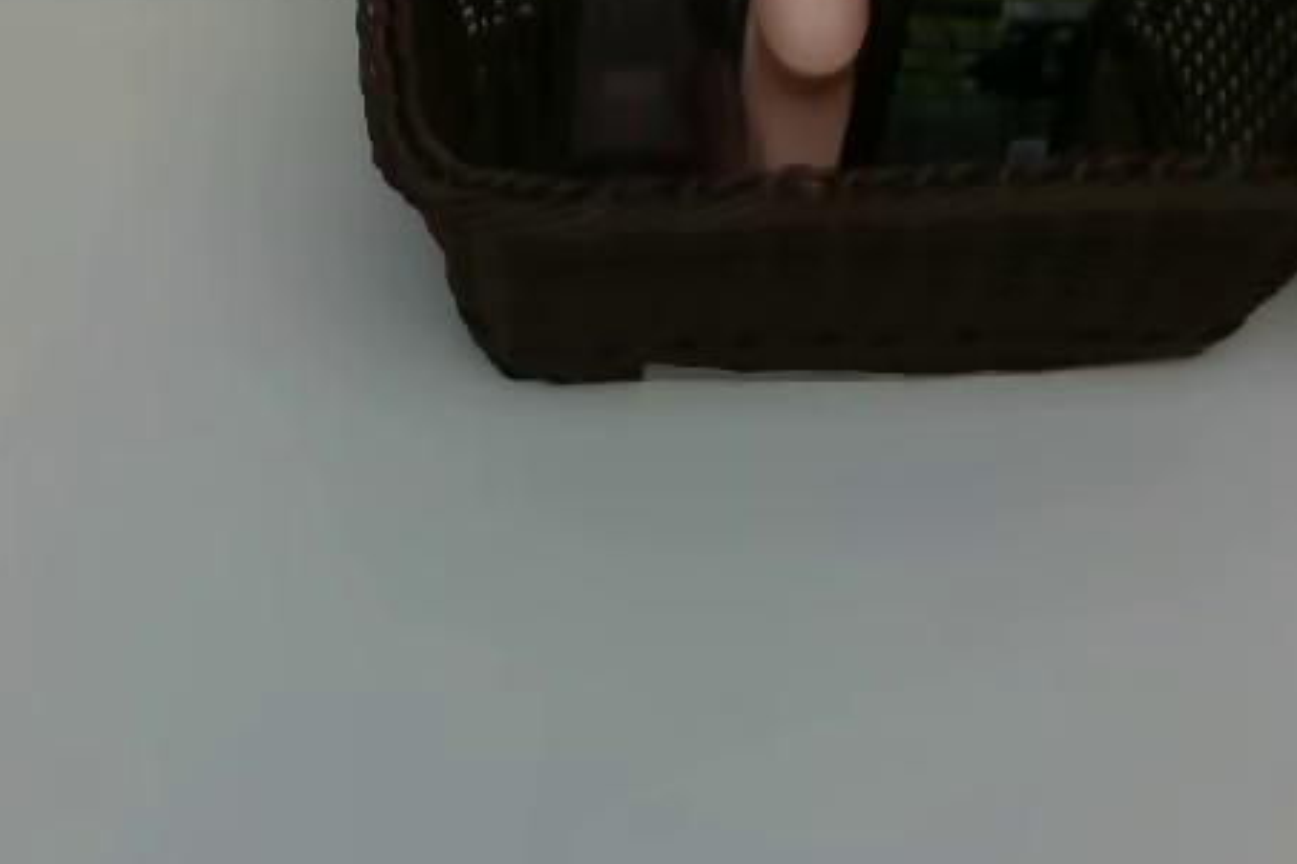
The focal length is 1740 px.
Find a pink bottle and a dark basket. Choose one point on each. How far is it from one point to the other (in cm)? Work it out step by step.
Pink bottle: at (810, 1), depth ≈ 48.0 cm
Dark basket: at (1123, 251), depth ≈ 48.9 cm
Offset across the image ≈ 11.1 cm
Depth offset = 48.9 − 48.0 = 0.9 cm
Distance = √(offset across the image² + depth offset²) = √(11.1² + 0.9²) = 11.1 cm
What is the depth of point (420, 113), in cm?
46.7
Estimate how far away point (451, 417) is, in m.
0.539
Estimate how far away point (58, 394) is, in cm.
53.9
